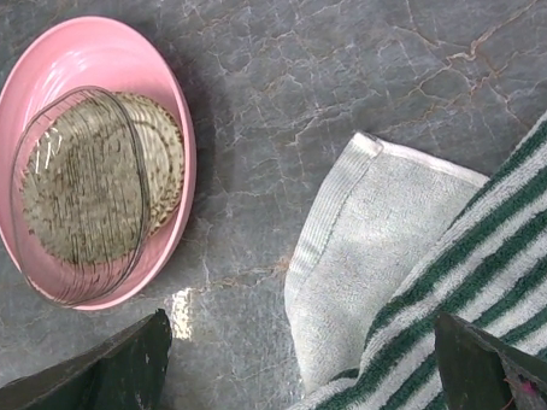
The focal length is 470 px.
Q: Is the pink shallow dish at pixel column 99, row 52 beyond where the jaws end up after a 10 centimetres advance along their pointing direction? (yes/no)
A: yes
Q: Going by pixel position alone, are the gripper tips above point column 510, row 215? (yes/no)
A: no
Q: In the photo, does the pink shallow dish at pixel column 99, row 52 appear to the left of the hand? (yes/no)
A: yes
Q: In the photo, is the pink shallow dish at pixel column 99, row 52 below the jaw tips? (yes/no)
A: no
